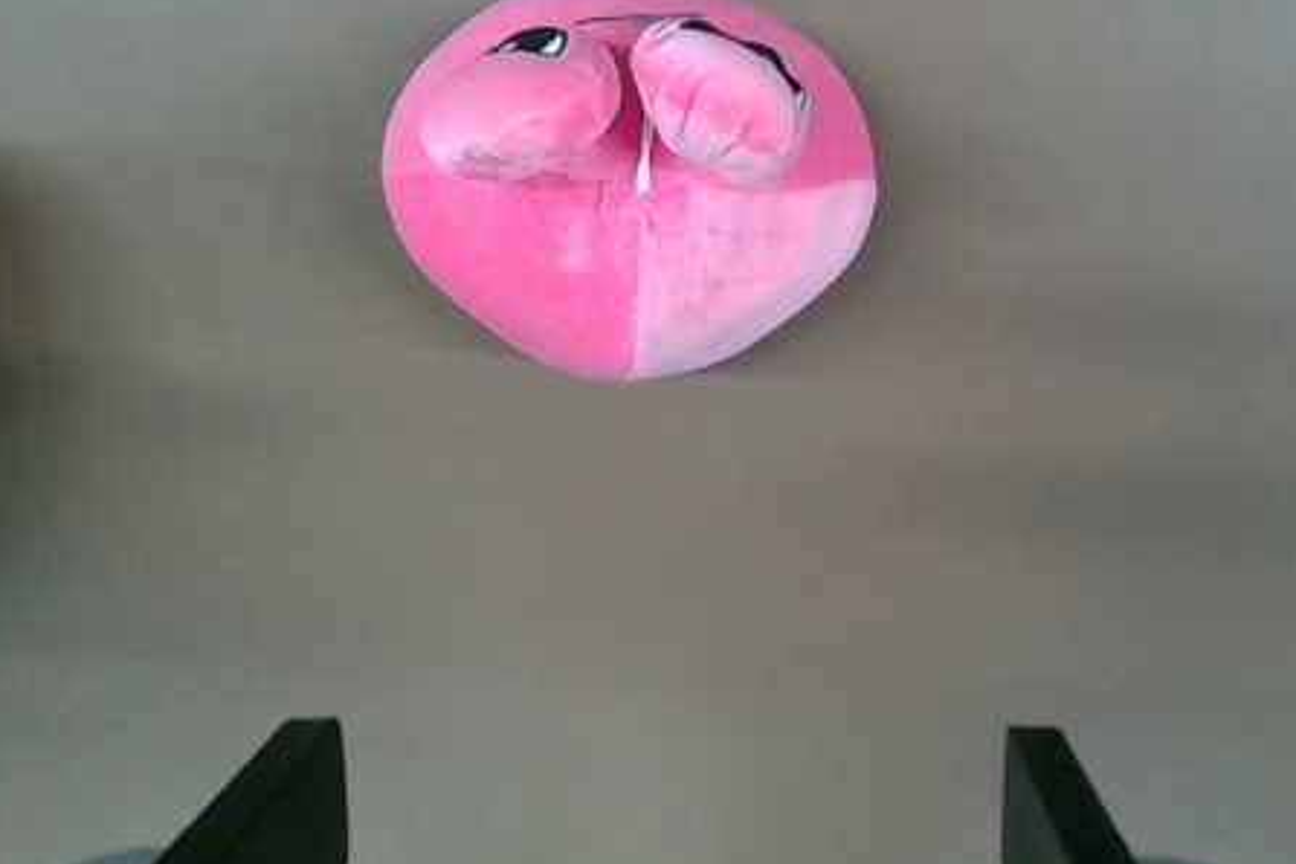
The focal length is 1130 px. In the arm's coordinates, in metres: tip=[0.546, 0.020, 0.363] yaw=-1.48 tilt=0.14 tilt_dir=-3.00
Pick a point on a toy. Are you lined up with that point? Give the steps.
Toy: at (633, 169)
Going straight down, the gripper lands at: (719, 333)
Gap right in the image ≈ -0.024 m
Gap up in the image ≈ 0.063 m
Image right, in the arm's axes = (cos(yaw), sin(yaw)) = (cos(-1.48), sin(-1.48)) = (0.091, -0.996)
Image up, in the arm's axes = (-sin(yaw), cos(yaw)) = (0.996, 0.091)
Move = gap right * image right + gap up * image up = -0.024 * (0.091, -0.996) + 0.063 * (0.996, 0.091) = (0.061, 0.030) m
Target = tip + move = (0.546, 0.020) + (0.061, 0.030) = (0.607, 0.050) m
Distance to move = sqrt(0.061^2 + 0.030^2) = 0.068 m
Lined up (within 0.02 m)? 0.068 >= 0.02, so no
